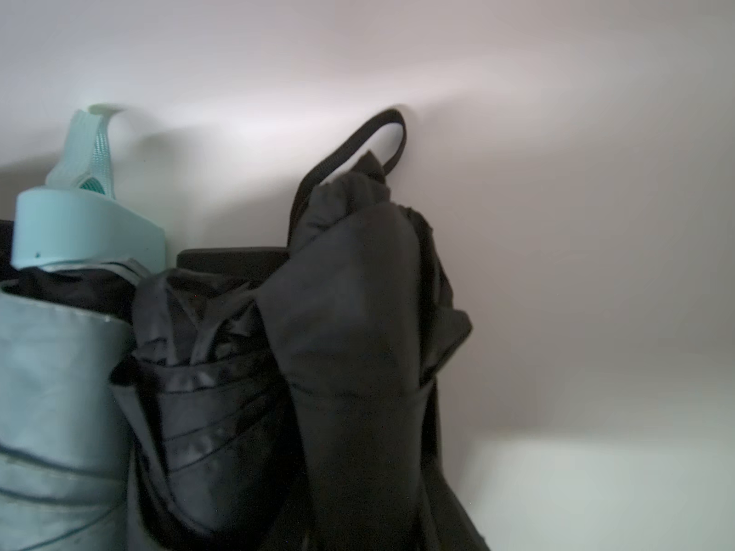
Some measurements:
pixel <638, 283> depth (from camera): 11.3 cm.
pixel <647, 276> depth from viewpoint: 11.3 cm.
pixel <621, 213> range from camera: 11.4 cm.
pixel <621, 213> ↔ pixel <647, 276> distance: 2.3 cm.
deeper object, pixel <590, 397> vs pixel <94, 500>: Pixel <590, 397>.
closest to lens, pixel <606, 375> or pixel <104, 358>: Pixel <104, 358>.
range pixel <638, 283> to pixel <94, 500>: 18.3 cm.
